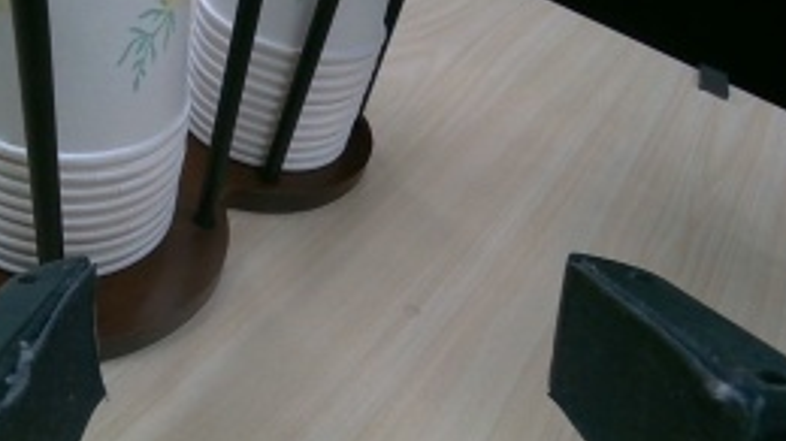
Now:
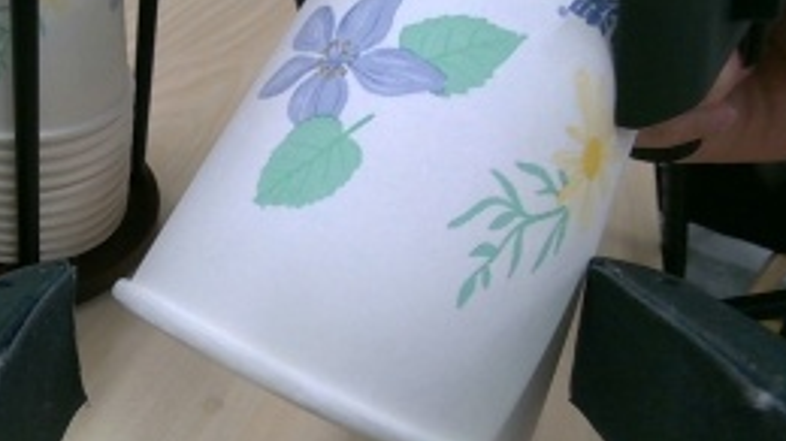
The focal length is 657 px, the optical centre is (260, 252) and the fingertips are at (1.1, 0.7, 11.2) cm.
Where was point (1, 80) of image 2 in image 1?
[303, 1]
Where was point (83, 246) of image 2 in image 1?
[314, 161]
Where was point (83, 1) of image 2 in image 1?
out of view
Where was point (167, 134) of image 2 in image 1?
[374, 96]
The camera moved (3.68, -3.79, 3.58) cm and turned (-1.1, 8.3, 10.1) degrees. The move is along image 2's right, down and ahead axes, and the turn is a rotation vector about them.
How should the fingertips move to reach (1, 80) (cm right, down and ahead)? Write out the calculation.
Match in image 1: (303, 1)
Lens distortion: small
Corrected for the turn = (303, 1) rotated by (1.1, -8.3, -10.1) degrees = (162, -10)
Shift in x = 162 − 1 = 161 px
Pixels from centre = 162 − 260 = -98 px
Depth = (focal length × move right − pixels from centre × move ahead) / shift = (657 × 3.68 − (-98) × 3.58) / 161 = (2417.76 − (-350.84)) / 161 = 2768.6 / 161 = 17.2 cm
Right of the camera = (x − centre x) × depth / focal length = (1 − 260) × 17.2 / 657 = -6.8 cm
Down from the camera = (y − centre y) × depth / focal length = (80 − 252) × 17.2 / 657 = -4.5 cm
Offset = (right, down, depth) − fingertips = (-6.8, -4.5, 17.2) − (1.1, 0.7, 11.2) = (-7.9, -5.2, 6.0) cm
Would closing now pinch that exact spot? no
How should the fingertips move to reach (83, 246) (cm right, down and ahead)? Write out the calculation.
Match in image 1: (314, 161)
Lens distortion: small
Corrected for the turn = (314, 161) rotated by (1.1, -8.3, -10.1) degrees = (201, 148)
Shift in x = 201 − 83 = 118 px
Pixels from centre = 201 − 260 = -59 px
Depth = (focal length × move right − pixels from centre × move ahead) / shift = (657 × 3.68 − (-59) × 3.58) / 118 = (2417.76 − (-211.22)) / 118 = 2628.98 / 118 = 22.3 cm
Right of the camera = (x − centre x) × depth / focal length = (83 − 260) × 22.3 / 657 = -6.0 cm
Down from the camera = (y − centre y) × depth / focal length = (246 − 252) × 22.3 / 657 = -0.2 cm
Offset = (right, down, depth) − fingertips = (-6.0, -0.2, 22.3) − (1.1, 0.7, 11.2) = (-7.1, -0.9, 11.1) cm
Would closing now pinch that exact spot? no
